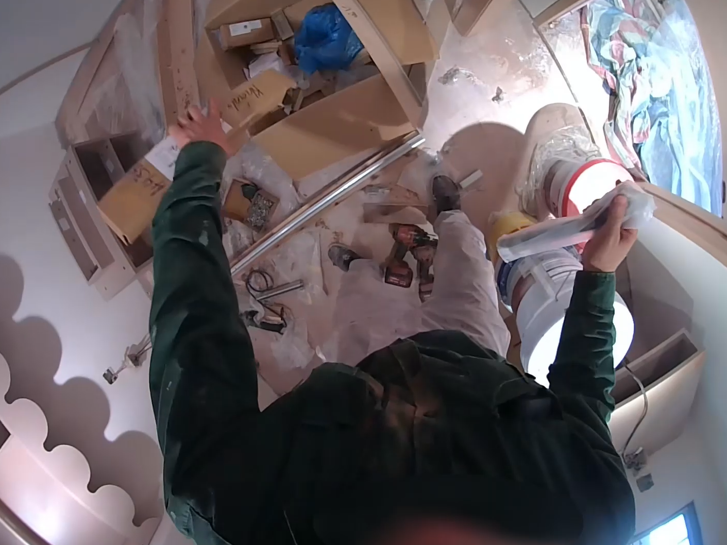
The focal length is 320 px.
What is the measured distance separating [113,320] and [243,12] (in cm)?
132.4

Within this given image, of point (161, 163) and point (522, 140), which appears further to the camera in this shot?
point (522, 140)

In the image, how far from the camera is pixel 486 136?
103.0cm

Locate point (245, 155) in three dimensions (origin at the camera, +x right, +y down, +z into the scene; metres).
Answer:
(-0.474, -0.469, 1.161)

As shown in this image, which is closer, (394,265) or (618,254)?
(618,254)

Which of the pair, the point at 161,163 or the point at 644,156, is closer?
the point at 161,163

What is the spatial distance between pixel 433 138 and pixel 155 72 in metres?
1.20

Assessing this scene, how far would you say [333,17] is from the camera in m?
0.78

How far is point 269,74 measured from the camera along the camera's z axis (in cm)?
54.0

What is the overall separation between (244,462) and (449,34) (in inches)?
48.80

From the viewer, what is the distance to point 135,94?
1.01m

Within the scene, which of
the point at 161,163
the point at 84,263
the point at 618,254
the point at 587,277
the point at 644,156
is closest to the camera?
the point at 618,254

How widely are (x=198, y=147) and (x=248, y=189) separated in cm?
91.1

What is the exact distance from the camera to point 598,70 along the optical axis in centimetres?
74.3

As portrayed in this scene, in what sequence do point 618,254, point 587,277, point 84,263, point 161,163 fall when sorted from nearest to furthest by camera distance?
point 618,254, point 587,277, point 161,163, point 84,263

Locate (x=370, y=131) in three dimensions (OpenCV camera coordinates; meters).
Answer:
(0.023, -0.447, 0.944)

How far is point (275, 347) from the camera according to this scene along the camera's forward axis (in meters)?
1.57

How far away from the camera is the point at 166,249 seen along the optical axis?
0.33 meters

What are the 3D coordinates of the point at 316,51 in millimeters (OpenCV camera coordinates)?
(-146, -694, 815)

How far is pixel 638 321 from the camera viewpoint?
45.22 inches

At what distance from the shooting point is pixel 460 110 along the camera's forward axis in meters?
0.99

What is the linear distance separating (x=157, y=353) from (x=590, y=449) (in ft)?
1.43

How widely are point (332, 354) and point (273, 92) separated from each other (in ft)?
1.75
